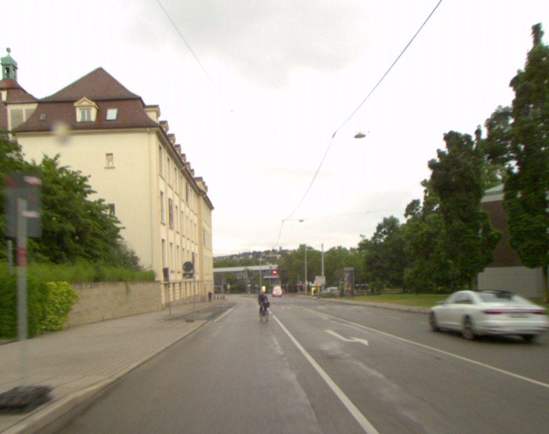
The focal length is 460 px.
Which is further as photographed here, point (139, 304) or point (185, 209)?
point (185, 209)

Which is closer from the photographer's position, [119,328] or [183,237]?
[119,328]

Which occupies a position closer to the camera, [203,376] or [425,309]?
[203,376]

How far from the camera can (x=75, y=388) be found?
7660 mm

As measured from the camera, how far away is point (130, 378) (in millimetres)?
8767

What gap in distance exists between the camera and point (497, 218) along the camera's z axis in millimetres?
44161

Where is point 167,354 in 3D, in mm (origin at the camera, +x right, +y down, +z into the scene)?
(-3021, 3828, 12290)

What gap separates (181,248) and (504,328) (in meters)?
47.5

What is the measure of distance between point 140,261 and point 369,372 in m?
34.0

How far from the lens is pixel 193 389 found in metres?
7.53

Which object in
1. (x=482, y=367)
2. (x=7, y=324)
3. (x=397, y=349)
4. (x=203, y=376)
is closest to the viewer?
(x=203, y=376)

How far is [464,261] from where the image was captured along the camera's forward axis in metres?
38.3

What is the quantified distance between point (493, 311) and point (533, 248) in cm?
1893

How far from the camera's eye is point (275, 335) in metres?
16.3

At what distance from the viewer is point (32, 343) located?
573 inches

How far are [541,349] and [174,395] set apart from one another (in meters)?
10.1

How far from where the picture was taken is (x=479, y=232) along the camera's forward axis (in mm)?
40751

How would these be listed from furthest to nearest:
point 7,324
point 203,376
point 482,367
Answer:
point 7,324, point 482,367, point 203,376

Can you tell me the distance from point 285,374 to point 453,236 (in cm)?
3332

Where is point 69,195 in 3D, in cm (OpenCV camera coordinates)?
(-1215, -119, 2715)

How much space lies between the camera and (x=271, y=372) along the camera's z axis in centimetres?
904

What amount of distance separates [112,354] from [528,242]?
26663 millimetres

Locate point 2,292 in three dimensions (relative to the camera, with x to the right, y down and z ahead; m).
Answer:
(-9.56, 2.64, 15.45)
